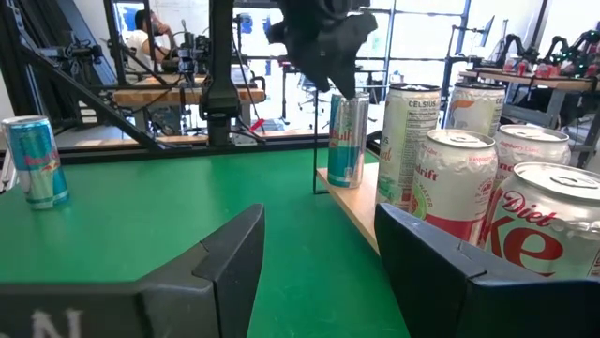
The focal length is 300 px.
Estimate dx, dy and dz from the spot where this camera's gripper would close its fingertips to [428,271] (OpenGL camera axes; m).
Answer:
(0.020, -0.006, 0.037)

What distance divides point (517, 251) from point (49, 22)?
11.964ft

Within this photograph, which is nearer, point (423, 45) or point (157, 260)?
point (157, 260)

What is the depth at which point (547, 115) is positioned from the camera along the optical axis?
2097 millimetres

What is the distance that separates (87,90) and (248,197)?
399 mm

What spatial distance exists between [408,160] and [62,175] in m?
0.517

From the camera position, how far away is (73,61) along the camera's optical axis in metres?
1.471

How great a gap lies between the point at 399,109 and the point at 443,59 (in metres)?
3.666

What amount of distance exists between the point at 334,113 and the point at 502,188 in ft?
0.839

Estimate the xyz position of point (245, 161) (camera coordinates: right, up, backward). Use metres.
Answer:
(-0.123, 0.019, -0.682)

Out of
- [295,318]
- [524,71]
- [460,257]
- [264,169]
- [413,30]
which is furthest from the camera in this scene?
[413,30]

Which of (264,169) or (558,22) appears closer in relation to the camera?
(264,169)

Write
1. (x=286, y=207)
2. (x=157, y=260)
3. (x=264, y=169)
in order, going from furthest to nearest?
1. (x=264, y=169)
2. (x=286, y=207)
3. (x=157, y=260)

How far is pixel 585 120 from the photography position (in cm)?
230.0

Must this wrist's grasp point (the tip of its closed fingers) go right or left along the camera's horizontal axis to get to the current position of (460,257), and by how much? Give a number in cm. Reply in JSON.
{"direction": "right", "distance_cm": 2.5}

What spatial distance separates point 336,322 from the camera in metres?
0.291

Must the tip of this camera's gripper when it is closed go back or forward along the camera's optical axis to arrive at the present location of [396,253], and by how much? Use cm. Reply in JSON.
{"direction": "back", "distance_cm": 1.9}

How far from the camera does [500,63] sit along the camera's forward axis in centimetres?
257.4

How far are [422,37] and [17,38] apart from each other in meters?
3.761

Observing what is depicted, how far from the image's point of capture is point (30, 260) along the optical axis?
1.194 feet

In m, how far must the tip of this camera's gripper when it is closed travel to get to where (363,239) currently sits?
0.323

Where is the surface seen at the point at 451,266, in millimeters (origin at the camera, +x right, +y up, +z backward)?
(32, -20, -64)

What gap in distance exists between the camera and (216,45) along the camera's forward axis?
59.4cm

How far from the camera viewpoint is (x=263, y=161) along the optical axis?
0.676 m

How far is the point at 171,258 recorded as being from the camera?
373mm

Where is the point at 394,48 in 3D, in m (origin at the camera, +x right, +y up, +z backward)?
(1.084, 1.400, -3.537)

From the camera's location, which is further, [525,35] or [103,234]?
[525,35]
